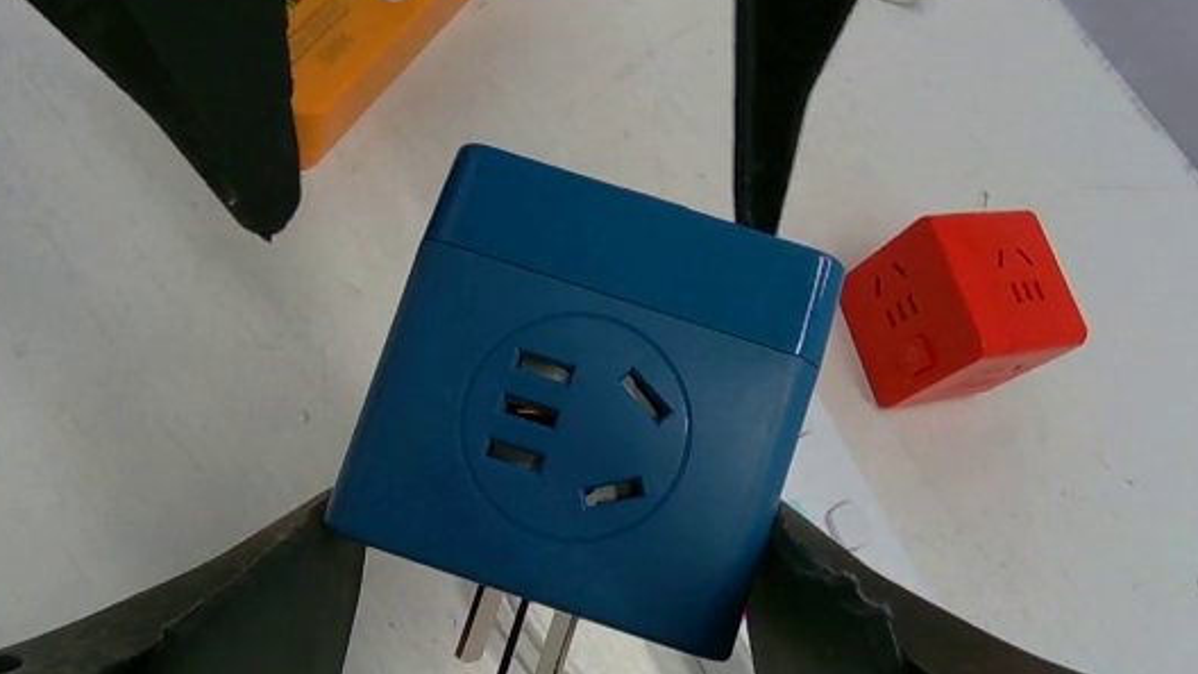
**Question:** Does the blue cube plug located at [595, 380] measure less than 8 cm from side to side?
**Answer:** Yes.

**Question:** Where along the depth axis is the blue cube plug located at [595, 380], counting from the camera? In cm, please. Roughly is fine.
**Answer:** 12 cm.

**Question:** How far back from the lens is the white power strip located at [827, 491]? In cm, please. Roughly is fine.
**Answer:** 30 cm.

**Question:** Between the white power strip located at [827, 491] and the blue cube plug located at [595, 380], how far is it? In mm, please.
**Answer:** 202 mm.

